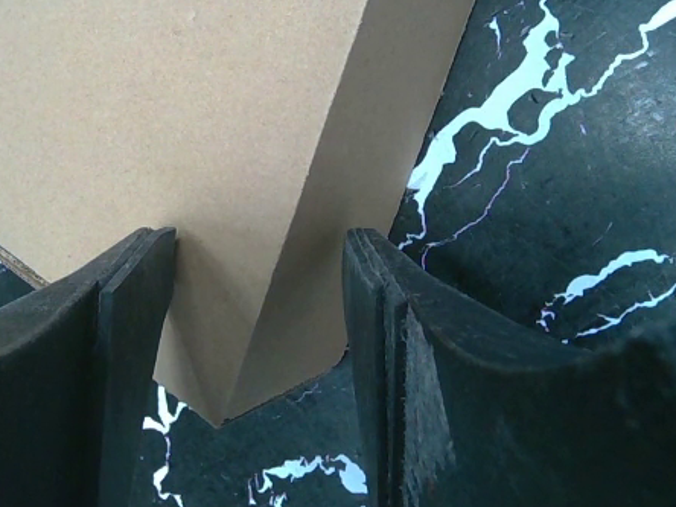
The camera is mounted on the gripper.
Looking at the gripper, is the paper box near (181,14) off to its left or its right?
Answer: left
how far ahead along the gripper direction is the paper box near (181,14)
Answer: 1.7 inches
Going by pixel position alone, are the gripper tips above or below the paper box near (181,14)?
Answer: below
